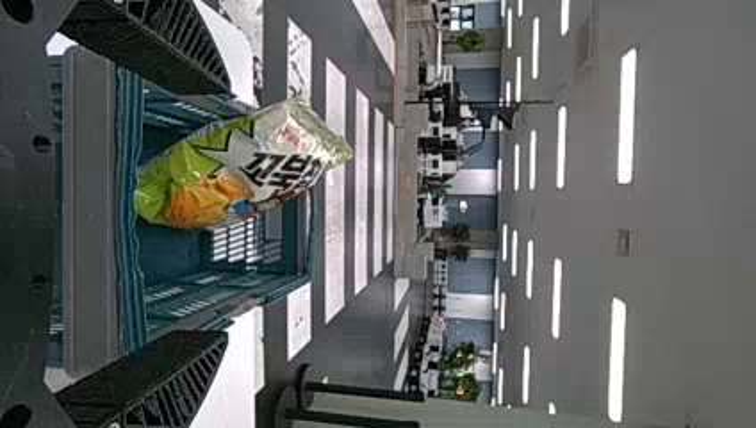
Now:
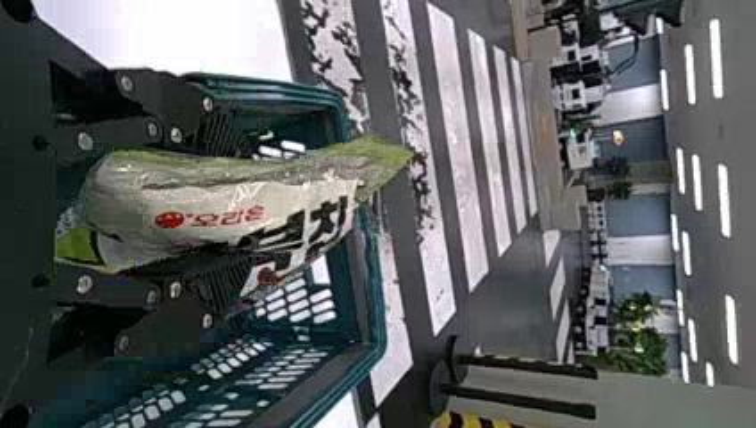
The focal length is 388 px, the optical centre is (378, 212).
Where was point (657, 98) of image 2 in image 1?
[493, 181]
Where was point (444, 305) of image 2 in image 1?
[301, 333]
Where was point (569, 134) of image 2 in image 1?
[426, 196]
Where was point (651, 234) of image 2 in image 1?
[480, 293]
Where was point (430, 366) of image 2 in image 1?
[280, 389]
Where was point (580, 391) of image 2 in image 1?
[407, 414]
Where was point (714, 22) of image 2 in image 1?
[533, 132]
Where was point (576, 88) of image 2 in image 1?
[436, 159]
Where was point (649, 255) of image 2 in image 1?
[476, 311]
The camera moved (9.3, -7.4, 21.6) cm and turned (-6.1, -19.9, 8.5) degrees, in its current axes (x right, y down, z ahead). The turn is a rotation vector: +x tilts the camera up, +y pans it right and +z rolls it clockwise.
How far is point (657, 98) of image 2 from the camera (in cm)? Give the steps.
Same point in image 1: (493, 181)
Lens distortion: small
Without the rotation = (493, 181) rotated by (6.1, 19.9, -8.5) degrees = (657, 97)
Disparity in y = 97 − 98 = -1 px, too small to triangulate
Depth ≈ 1170.6 cm
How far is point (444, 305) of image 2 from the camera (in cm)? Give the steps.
Same point in image 1: (301, 333)
Lens distortion: small
Without the rotation = (301, 333) rotated by (6.1, 19.9, -8.5) degrees = (452, 288)
Disparity in y = 288 − 305 = -17 px
Pixels from centre = 288 − 212 = 76 px
Depth = (focal length × move down − pixels from centre × move ahead) ÷ disparity = (388 × (-7.4) − 76 × 21.6) ÷ (-17) = (-2871.2 − 1641.6) ÷ (-17) = -4512.8 ÷ (-17) = 265.5 cm
